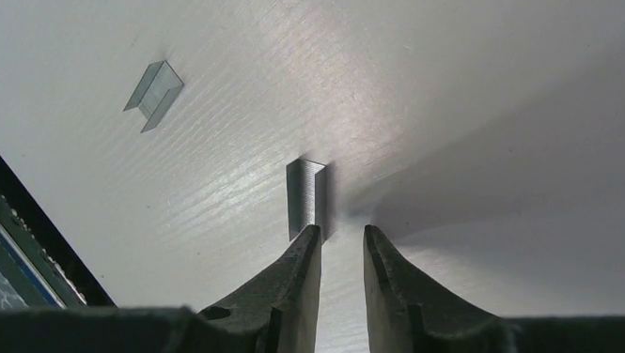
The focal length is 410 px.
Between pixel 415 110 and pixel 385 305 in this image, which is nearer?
pixel 385 305

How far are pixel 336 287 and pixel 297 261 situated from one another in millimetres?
72

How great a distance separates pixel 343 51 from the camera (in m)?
0.12

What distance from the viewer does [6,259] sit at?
0.38 m

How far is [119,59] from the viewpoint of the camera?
7.29 inches

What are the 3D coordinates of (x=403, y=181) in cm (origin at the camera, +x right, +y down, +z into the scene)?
(3.0, 0.2, 13.1)

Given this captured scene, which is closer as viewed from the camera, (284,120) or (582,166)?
(582,166)

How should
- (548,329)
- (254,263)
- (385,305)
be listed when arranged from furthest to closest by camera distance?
(254,263) > (385,305) > (548,329)

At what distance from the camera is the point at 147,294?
0.27 meters

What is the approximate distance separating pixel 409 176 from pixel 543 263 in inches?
1.92

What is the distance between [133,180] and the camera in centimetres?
22.0

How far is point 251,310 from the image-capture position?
75 millimetres

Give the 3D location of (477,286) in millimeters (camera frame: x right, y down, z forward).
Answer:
(57, 38, 132)

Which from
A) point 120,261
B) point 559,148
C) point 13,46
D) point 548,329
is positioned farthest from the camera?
point 120,261

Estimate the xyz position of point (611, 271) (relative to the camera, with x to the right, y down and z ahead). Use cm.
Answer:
(8.5, 2.7, 10.6)

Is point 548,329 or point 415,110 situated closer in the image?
point 548,329

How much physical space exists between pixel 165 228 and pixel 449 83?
17.2 centimetres

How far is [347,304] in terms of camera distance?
17.1 cm

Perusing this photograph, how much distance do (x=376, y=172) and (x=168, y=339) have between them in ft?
0.36

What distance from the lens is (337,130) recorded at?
0.452 ft

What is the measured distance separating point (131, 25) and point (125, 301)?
0.20 metres

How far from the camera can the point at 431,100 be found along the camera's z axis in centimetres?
11.5
